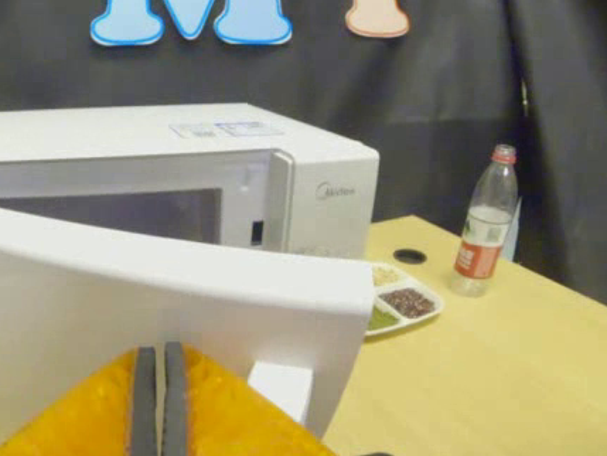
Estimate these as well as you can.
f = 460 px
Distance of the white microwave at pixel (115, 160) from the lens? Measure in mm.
279 millimetres
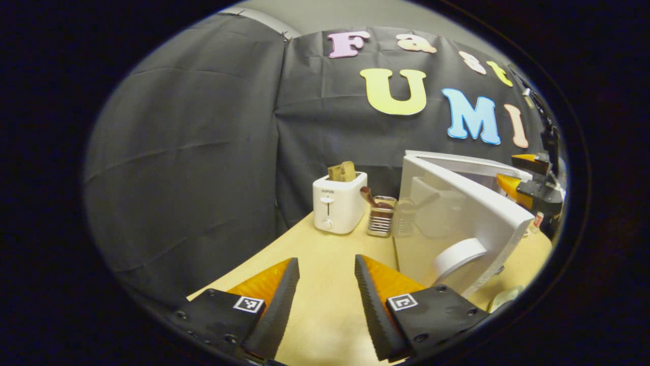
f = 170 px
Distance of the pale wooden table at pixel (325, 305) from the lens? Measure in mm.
228 millimetres
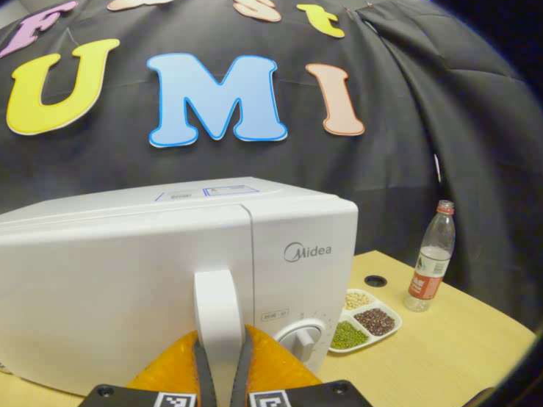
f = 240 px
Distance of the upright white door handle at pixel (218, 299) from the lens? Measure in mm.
106 millimetres
